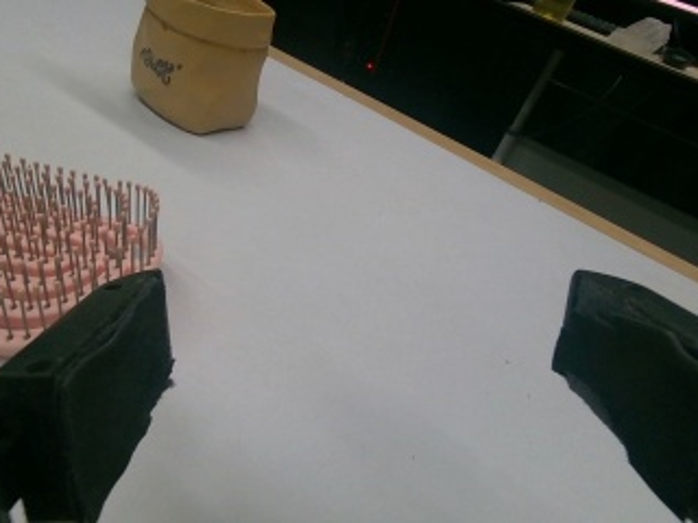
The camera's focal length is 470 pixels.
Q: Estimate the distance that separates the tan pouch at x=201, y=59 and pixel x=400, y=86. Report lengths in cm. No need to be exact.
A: 167 cm.
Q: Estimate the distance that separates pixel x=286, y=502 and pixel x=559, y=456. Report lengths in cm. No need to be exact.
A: 11 cm.
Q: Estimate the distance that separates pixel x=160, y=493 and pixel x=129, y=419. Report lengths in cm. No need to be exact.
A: 7 cm.
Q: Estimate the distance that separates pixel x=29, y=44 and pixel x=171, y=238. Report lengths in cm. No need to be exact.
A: 23 cm.
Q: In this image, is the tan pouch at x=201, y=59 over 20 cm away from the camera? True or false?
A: True.
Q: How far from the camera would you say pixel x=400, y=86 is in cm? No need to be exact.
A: 182 cm.
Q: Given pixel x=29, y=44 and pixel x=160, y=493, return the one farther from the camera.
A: Pixel x=29, y=44.
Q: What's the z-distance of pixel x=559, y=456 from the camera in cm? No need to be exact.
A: 19 cm.
